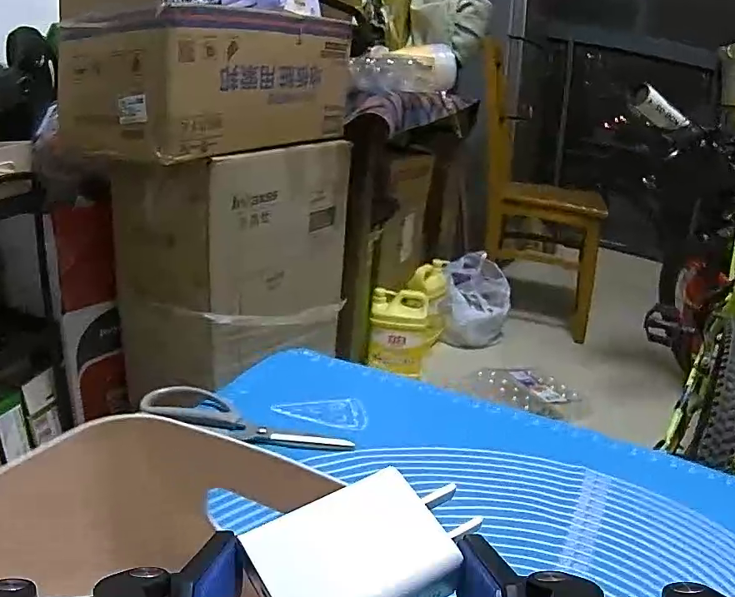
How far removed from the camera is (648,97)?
4.316 feet

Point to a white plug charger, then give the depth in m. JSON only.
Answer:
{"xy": [356, 572], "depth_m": 0.123}

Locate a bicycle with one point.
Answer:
[722,322]

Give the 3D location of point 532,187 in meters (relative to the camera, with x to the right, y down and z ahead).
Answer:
(0.565, -0.396, 2.099)

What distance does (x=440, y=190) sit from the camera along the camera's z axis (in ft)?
6.040

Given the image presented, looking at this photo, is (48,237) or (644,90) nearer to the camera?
(48,237)

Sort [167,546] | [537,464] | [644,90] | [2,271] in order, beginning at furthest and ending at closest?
[644,90] → [2,271] → [537,464] → [167,546]

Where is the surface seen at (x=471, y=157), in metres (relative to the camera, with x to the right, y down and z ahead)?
(0.331, -0.461, 1.966)

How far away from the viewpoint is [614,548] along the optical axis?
40.6cm

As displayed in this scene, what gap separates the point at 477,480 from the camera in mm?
477

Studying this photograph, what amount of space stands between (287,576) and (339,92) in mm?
1146

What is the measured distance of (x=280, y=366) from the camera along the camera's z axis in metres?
0.645

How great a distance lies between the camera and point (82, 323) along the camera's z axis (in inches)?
43.27

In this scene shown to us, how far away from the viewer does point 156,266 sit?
1.033 m

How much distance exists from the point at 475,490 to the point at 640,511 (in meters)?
0.139

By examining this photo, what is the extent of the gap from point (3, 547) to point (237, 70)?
2.671 feet

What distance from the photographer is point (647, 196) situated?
9.555 feet

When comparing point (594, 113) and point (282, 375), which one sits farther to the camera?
point (594, 113)

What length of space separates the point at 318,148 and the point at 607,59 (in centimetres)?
224.0
